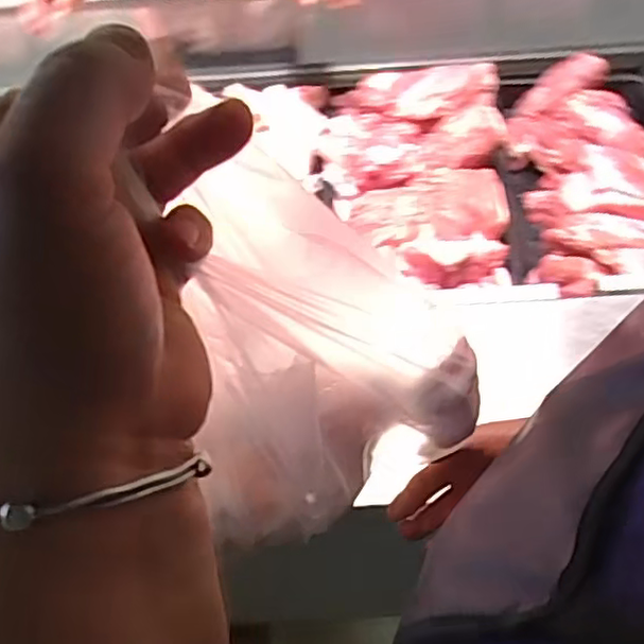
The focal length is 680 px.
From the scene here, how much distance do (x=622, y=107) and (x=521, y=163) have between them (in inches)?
8.72

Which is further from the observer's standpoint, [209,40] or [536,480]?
[209,40]

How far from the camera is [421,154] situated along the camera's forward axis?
121.9 cm

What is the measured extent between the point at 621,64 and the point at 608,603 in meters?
1.39

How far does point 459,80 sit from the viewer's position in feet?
4.23

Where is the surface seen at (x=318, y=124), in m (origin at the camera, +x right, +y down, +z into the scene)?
(-0.002, -0.360, 1.282)

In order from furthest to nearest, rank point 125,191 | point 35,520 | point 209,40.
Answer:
point 209,40, point 125,191, point 35,520

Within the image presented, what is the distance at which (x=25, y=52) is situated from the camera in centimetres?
130.3

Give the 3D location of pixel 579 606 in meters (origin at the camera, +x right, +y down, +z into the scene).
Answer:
(0.078, 0.086, 0.196)

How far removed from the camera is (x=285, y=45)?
140.2 cm

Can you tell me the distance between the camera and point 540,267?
40.89 inches

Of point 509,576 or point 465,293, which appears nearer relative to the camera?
point 509,576

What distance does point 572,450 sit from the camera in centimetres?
28.5

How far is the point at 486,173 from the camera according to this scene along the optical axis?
3.868 feet

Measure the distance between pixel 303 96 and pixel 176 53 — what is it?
29.2 cm

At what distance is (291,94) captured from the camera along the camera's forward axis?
1.32m

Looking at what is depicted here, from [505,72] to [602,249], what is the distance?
52.8 cm

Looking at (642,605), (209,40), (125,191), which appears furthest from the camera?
(209,40)

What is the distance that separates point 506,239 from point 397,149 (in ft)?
0.89

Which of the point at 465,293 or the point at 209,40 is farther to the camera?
the point at 209,40

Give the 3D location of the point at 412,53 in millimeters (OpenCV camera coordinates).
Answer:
(180, -523, 1355)

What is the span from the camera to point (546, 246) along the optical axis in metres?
1.04

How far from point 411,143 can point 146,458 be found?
3.741 feet
